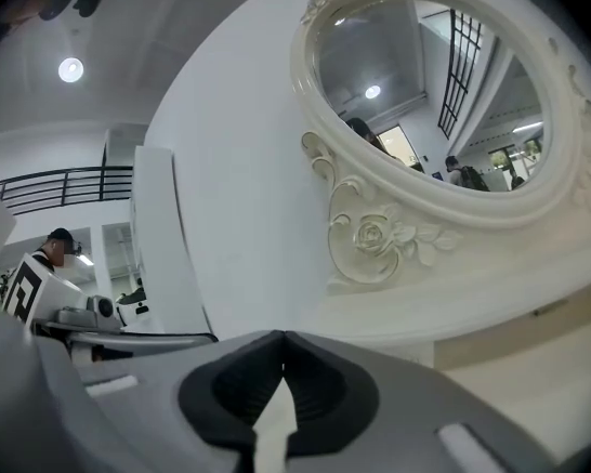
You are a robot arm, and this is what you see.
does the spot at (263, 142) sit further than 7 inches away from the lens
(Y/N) Y
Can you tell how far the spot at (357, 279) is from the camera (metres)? about 0.275 metres
